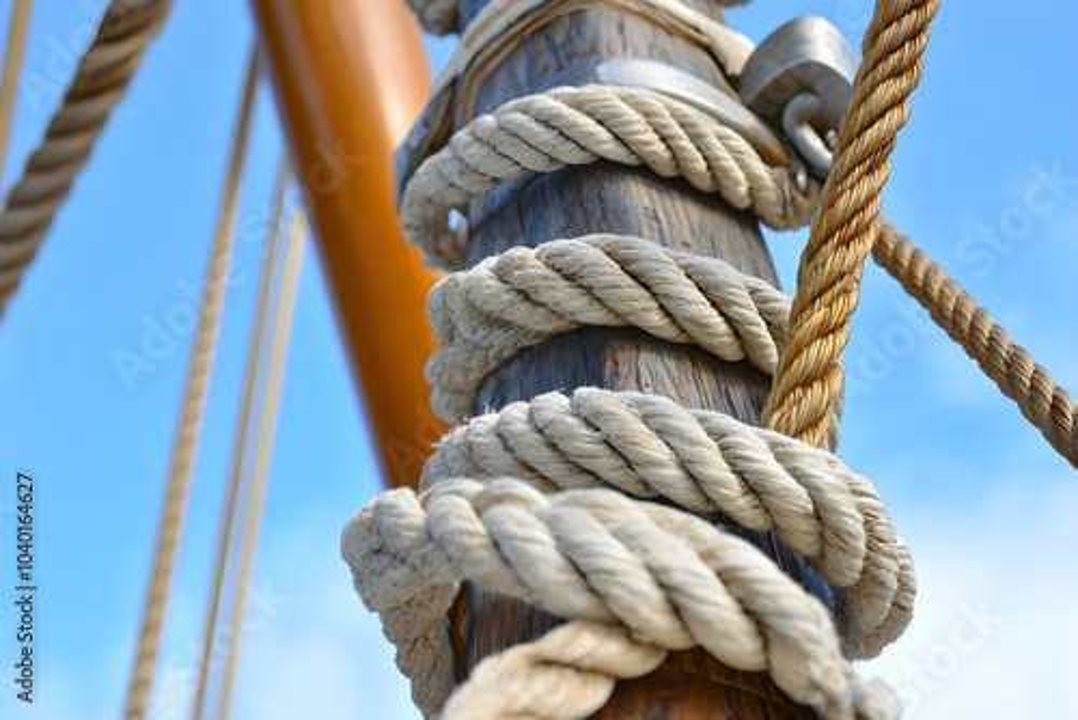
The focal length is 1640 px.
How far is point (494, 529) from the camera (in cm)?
47.8
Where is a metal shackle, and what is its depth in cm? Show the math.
Location: (803, 87)
Edge pixels: (798, 18), (816, 175)
Size in the image = √((816 - 798)² + (175 - 18)²) = 158 px
True size ≈ 6.8 cm
Distance from the camera = focal length · true size / size in the image = 1640 · 6.8 / 158 = 70.6 cm
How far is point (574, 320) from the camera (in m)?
0.579
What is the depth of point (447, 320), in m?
0.618
